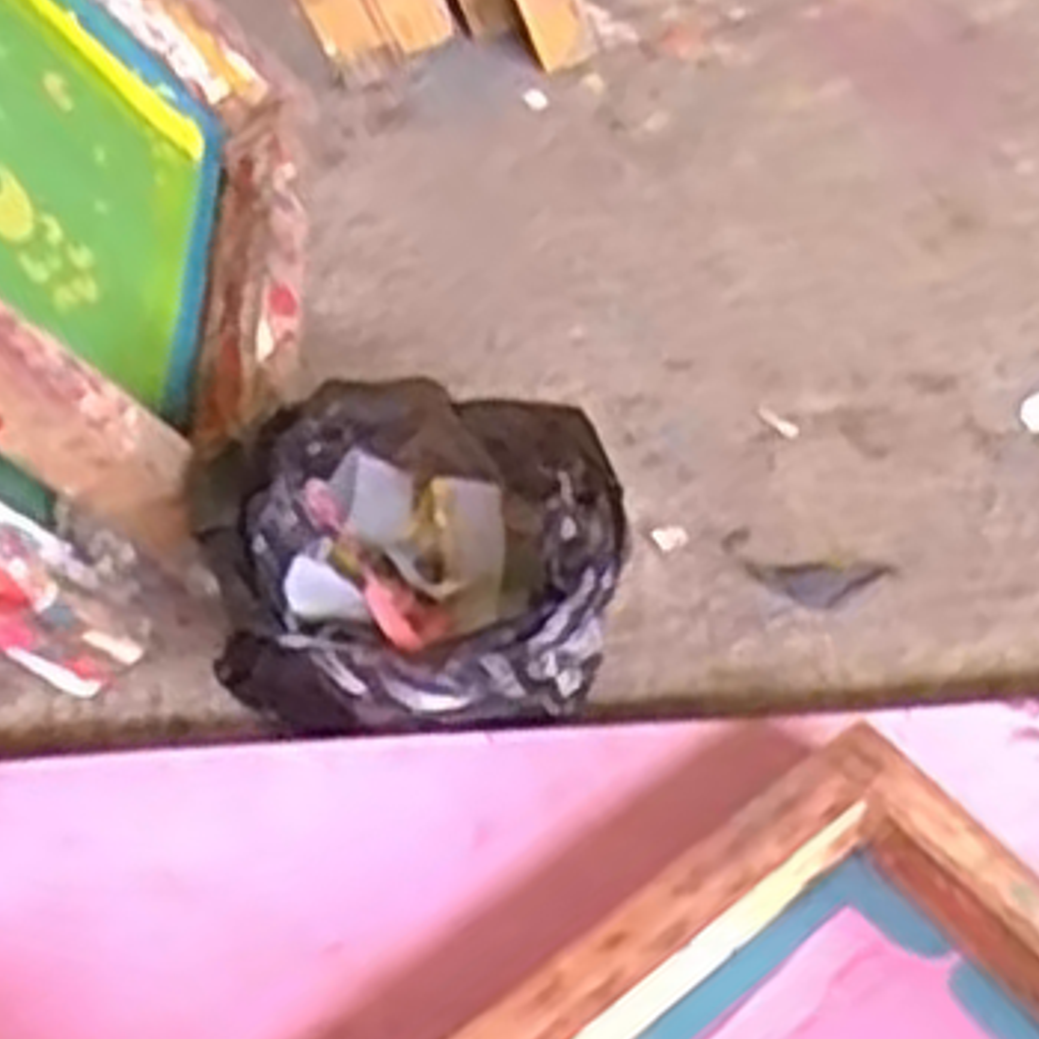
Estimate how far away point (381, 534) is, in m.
0.759
